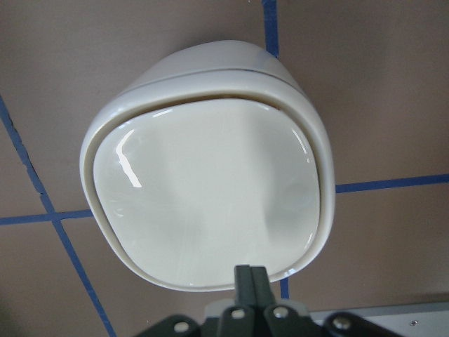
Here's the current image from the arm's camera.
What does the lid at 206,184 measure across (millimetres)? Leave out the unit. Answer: 111
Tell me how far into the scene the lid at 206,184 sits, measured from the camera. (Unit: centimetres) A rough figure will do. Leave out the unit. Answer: 16
